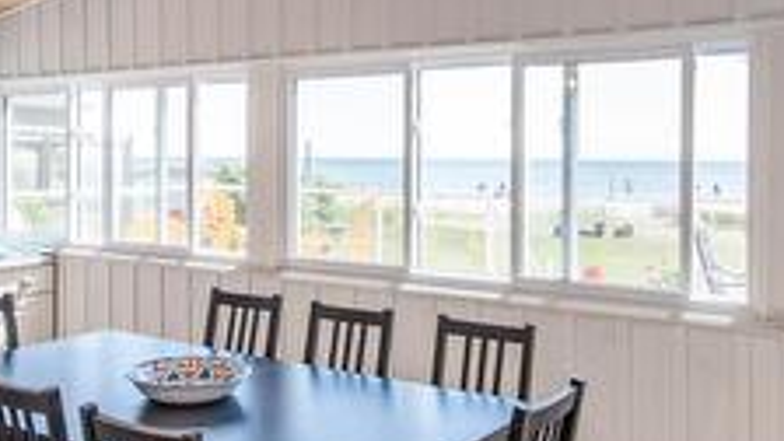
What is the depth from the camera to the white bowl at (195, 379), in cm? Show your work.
Edges: (130, 380), (246, 374)
Actual span parallel to the image plane ≈ 35.0 cm
Span in pixels = √((246 - 130)² + (380 - 374)²) = 116 px
Focal length ≈ 930 px
Depth = focal length · actual span / span in pixels = 930 · 35.0 / 116 = 280.6 cm
